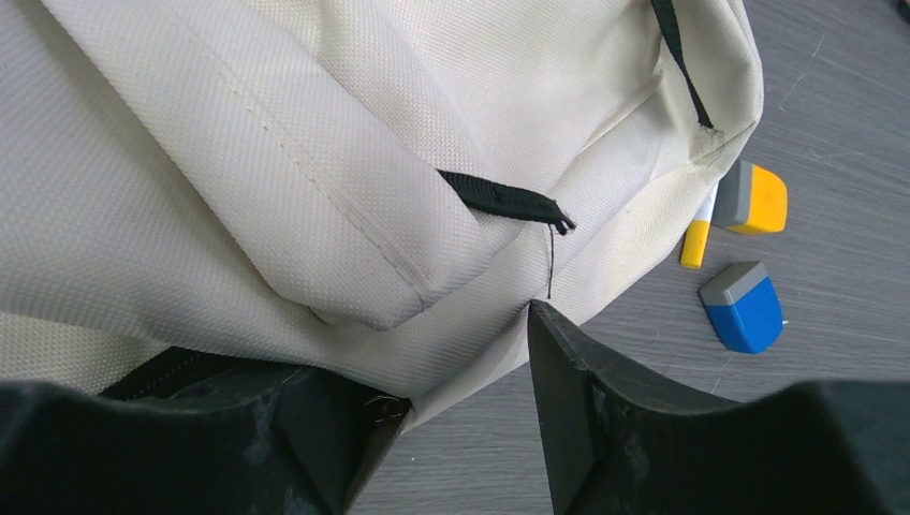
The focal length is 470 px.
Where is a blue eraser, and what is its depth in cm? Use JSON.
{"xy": [737, 294], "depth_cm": 29.2}
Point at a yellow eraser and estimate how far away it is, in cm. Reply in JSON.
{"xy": [750, 208], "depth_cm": 30.2}
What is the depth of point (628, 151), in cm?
17.9
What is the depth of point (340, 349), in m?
0.105
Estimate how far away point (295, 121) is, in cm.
8.6
